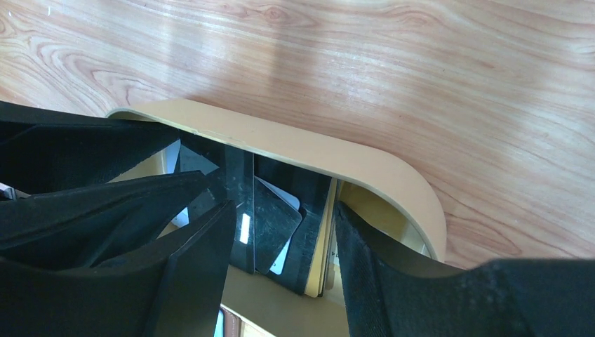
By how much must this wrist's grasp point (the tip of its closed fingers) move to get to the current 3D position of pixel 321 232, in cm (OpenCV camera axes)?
(1.9, 1.3, 0.1)

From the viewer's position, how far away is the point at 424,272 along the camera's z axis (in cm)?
6.3

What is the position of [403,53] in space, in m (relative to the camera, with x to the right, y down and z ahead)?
(0.043, -0.046, 0.120)

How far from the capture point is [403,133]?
0.131m

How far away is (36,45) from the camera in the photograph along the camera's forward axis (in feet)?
0.833

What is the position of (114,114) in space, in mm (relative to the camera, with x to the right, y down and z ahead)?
(-94, -27, 157)

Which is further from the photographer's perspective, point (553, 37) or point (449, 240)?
point (449, 240)

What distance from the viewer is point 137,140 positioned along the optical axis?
0.163 meters

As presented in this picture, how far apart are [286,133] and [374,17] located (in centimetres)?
6.1

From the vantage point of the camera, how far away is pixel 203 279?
9.6 cm

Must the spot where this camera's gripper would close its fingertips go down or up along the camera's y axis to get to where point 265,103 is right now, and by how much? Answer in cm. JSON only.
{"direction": "up", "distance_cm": 5.3}

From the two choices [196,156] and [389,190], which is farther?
[196,156]

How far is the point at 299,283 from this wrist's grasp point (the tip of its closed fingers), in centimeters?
5.0

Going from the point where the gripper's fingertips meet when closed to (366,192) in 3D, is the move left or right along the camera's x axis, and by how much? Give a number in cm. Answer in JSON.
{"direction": "right", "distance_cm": 4.0}

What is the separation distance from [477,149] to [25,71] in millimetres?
368

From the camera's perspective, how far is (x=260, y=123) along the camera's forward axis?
15.2cm

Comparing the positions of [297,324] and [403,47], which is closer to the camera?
[403,47]

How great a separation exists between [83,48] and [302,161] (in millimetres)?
215

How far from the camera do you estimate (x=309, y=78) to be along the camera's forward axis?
0.143 m

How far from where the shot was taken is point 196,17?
16.3cm

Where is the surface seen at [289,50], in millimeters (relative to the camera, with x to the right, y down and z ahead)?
(-3, -55, 143)

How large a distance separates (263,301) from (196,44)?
14.9 centimetres

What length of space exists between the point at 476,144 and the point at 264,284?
0.431 ft

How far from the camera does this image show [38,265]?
115 millimetres

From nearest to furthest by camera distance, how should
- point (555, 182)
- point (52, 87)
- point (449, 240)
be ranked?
point (555, 182)
point (449, 240)
point (52, 87)

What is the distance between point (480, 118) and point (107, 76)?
0.238 meters

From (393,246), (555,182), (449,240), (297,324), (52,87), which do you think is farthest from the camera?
(52,87)
